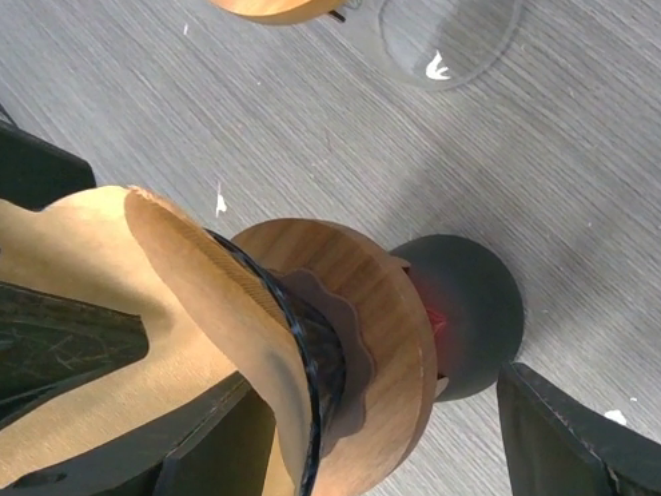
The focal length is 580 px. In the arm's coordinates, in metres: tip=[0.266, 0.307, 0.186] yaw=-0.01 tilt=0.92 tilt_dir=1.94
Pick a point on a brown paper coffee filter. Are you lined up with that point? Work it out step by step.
Brown paper coffee filter: pixel (110, 250)
Where the gripper would land if lowered vertically: (429, 359)
Offset right in the image ≈ -0.050 m
Offset up in the image ≈ 0.030 m
Image right, in the arm's axes = (cos(yaw), sin(yaw)) = (cos(-0.01), sin(-0.01)) = (1.000, -0.010)
Image up, in the arm's axes = (-sin(yaw), cos(yaw)) = (0.010, 1.000)
Move = offset right · image right + offset up · image up = -0.050 · (1.000, -0.010) + 0.030 · (0.010, 1.000) = (-0.050, 0.030) m
Target = tip + move = (0.266, 0.307) + (-0.050, 0.030) = (0.216, 0.337) m
Length of the move = √((-0.050)² + 0.030²) = 0.058 m
Lined up (within 0.02 m)? 0.058 ≥ 0.02, so no
